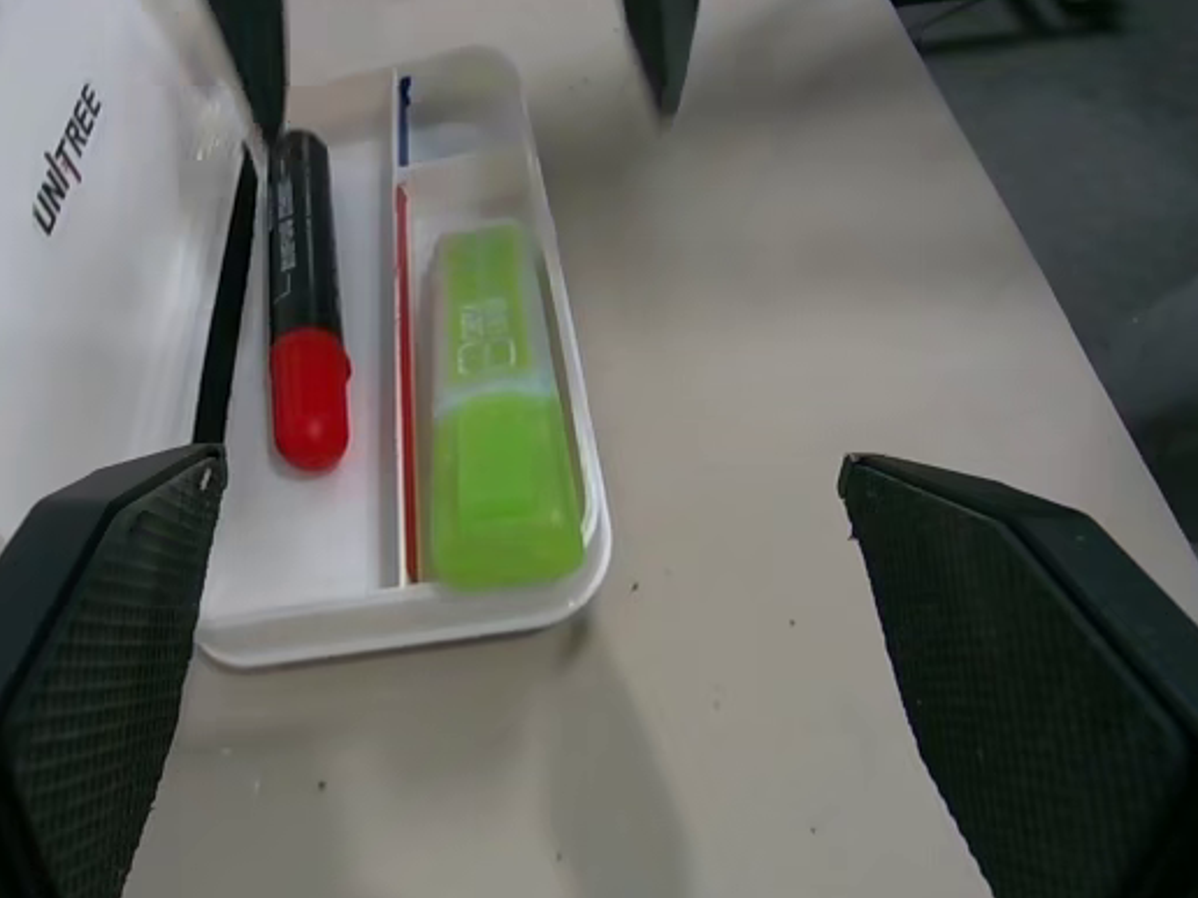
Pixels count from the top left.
Input: how far is the lime-green highlighter at 504,500 from the red marker at 307,356 in real life
a: 4 cm b: 7 cm
Output: b
Input: How broad is the lime-green highlighter at 504,500?
a: 5 cm b: 3 cm c: 16 cm d: 9 cm
Output: b
Input: What's nearer the camera in this picture, the lime-green highlighter at 504,500 or the red marker at 307,356?
a: the red marker b: the lime-green highlighter
Output: b
